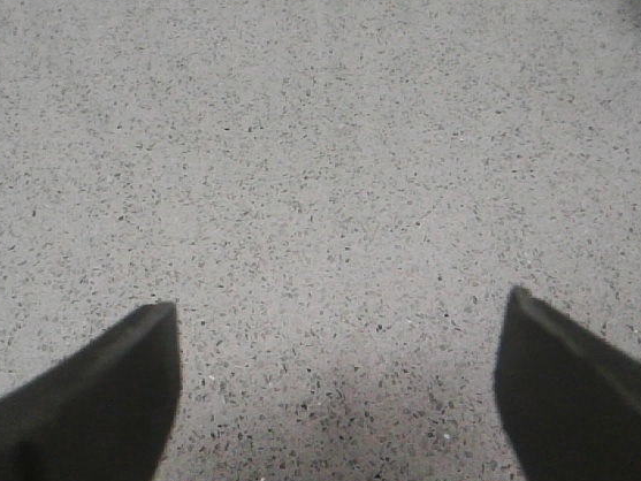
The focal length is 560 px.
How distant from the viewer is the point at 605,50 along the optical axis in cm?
35.6

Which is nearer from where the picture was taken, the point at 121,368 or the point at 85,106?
the point at 121,368

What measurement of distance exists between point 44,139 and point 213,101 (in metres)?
0.102

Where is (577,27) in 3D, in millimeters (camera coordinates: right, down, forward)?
(171, -142, 366)

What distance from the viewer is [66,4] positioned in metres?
0.398

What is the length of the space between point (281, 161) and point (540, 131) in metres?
0.154

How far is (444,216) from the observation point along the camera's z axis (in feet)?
0.997

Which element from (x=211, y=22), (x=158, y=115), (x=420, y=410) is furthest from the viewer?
(x=211, y=22)

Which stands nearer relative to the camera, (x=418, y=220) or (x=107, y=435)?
(x=107, y=435)

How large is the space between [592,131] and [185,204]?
23.8cm

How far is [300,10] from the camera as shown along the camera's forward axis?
38.5 centimetres

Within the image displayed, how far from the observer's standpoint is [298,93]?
0.350 metres

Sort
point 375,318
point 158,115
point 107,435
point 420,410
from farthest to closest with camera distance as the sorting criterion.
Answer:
1. point 158,115
2. point 375,318
3. point 420,410
4. point 107,435

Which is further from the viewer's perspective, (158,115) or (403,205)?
(158,115)

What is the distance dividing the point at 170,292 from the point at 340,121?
0.140 meters

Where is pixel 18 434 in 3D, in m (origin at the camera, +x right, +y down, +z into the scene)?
(-0.036, 0.023, 0.071)

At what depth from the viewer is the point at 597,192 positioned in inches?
12.06

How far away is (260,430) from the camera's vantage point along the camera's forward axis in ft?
0.846

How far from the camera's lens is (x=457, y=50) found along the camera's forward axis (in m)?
0.361

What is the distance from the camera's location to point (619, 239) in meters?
0.293

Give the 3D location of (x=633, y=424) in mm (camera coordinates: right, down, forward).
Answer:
(43, 25, 78)

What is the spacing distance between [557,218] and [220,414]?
0.198 meters

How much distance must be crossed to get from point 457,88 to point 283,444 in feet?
0.752
